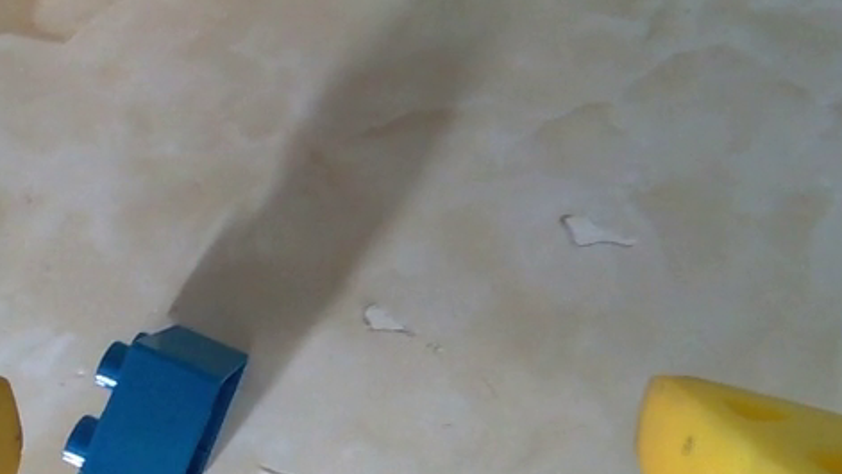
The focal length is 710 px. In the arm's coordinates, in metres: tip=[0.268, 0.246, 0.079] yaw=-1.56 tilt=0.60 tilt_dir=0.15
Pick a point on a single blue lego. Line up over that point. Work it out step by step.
Single blue lego: pixel (156, 426)
Where the gripper would land: (356, 342)
Error right in the picture: about -0.037 m
Error up in the picture: about -0.013 m
Picture right, in the arm's axes = (cos(yaw), sin(yaw)) = (cos(-1.56), sin(-1.56)) = (0.011, -1.000)
Picture up, in the arm's axes = (-sin(yaw), cos(yaw)) = (1.000, 0.011)
Move = error right * picture right + error up * picture up = -0.037 * (0.011, -1.000) + (-0.013) * (1.000, 0.011) = (-0.013, 0.037) m
Goal = tip + move = (0.268, 0.246) + (-0.013, 0.037) = (0.255, 0.283) m
Length of the move = sqrt((-0.013)^2 + 0.037^2) = 0.039 m
Lined up before the move (within 0.02 m)? 0.039 >= 0.02, so no
